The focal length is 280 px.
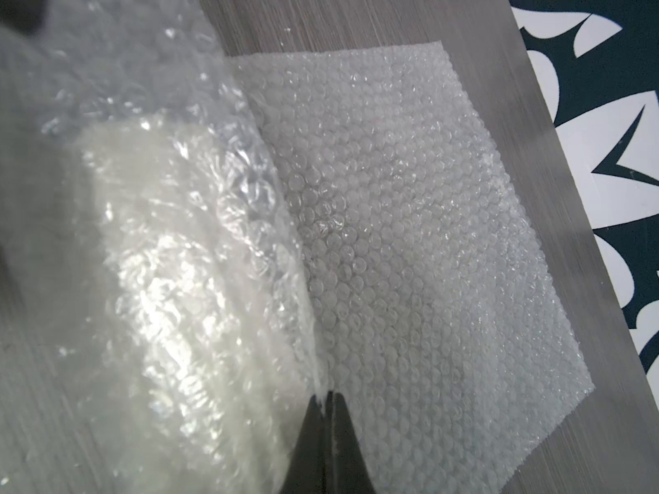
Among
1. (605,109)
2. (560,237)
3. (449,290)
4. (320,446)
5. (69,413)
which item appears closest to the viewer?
(320,446)

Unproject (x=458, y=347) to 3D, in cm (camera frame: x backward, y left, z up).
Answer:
(-19.1, -8.9, -6.5)

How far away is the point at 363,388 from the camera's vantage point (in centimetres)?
15.7

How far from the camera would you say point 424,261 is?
188 millimetres

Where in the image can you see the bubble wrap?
(419, 256)

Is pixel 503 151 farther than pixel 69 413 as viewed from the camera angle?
Yes

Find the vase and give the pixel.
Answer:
[162,264]

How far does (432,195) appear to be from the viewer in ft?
0.66

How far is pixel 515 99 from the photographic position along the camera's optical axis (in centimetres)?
29.1

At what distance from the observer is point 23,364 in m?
0.11

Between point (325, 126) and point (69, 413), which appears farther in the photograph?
point (325, 126)

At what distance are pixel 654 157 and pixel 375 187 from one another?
334 mm

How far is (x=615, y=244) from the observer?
13.05 inches

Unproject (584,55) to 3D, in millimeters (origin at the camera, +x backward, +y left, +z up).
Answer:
(-315, -291, 203)

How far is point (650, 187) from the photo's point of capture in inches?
11.69

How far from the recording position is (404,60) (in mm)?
221

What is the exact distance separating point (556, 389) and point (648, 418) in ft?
0.55

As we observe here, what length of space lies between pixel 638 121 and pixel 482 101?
0.609ft

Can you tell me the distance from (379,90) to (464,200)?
0.10 metres
